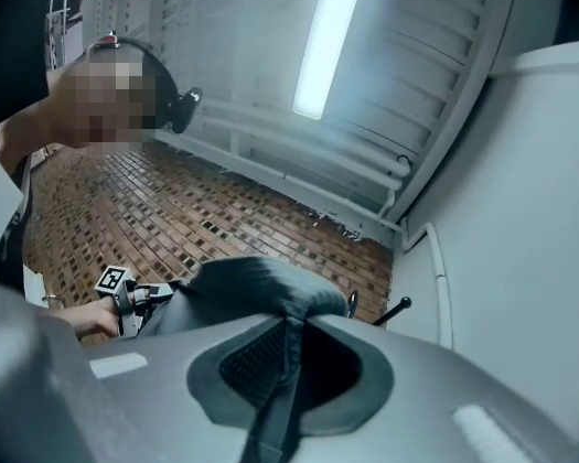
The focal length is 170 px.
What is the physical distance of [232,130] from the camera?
1.425 meters

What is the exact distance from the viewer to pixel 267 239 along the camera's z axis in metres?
0.986

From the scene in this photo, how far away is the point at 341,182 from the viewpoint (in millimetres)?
1482

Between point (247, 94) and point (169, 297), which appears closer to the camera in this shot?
point (169, 297)

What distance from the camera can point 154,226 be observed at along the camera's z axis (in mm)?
892

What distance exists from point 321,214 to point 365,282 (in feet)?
1.900

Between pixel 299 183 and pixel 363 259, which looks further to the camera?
pixel 299 183

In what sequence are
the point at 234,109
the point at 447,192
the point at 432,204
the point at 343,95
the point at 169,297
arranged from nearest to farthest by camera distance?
the point at 169,297, the point at 447,192, the point at 432,204, the point at 343,95, the point at 234,109

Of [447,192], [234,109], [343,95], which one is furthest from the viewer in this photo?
[234,109]

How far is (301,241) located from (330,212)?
41.0cm

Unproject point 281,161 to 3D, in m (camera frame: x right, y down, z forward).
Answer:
(-0.083, -0.728, 1.648)

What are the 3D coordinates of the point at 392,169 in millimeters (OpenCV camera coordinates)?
(671, -409, 943)

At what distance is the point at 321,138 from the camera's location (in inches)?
41.04

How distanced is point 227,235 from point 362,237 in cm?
91.2

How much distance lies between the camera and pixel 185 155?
1.499 metres

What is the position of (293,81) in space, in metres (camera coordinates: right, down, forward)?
(0.025, -1.242, 1.089)

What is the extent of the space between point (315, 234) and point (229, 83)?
169.8 centimetres

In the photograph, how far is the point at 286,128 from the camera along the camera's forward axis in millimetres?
1158

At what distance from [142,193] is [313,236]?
4.429 feet

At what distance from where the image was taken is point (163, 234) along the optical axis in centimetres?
87.2

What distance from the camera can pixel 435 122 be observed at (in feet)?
2.649

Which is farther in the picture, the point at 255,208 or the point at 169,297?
the point at 255,208

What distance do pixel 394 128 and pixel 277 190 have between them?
103.6 cm
